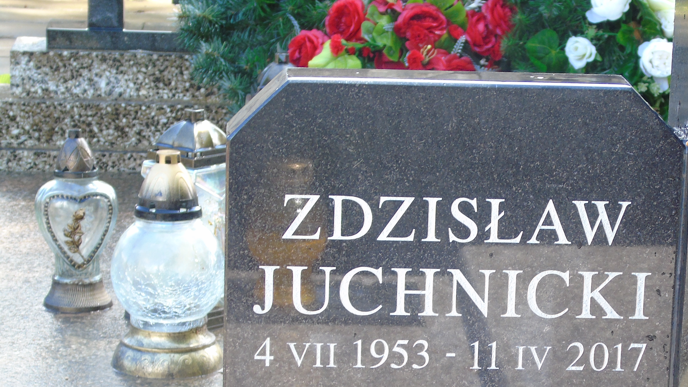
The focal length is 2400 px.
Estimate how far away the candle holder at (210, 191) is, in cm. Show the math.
Edges: (210, 121), (208, 326)
True size ≈ 27.7 cm
Size in the image = √((210 - 208)² + (326 - 121)²) = 205 px
Distance from the camera = focal length · true size / size in the image = 2400 · 27.7 / 205 = 324.3 cm
